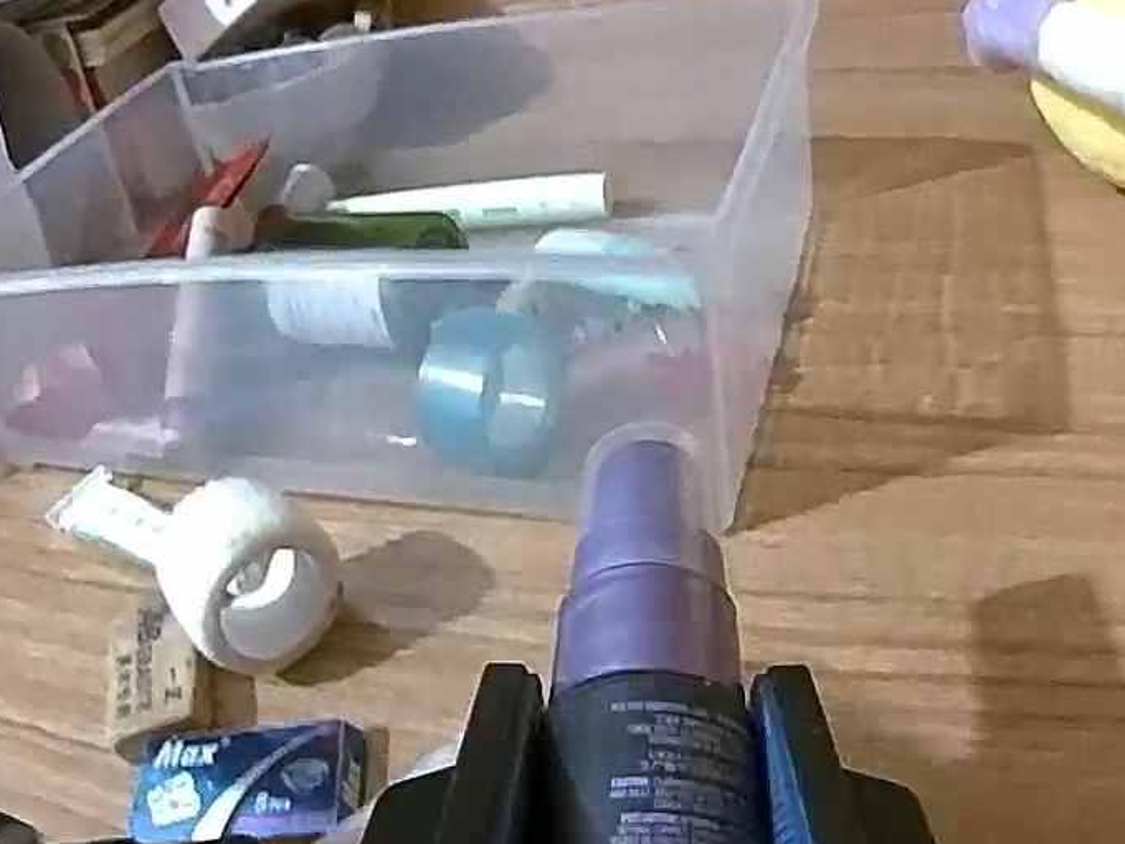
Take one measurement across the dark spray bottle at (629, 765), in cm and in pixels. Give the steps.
Real size ≈ 2.2 cm
Edges: (549, 765), (757, 765)
Size in pixels = 757 − 549 = 208 px
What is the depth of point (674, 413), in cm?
20.8
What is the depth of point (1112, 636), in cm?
18.9
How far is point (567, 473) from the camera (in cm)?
23.0
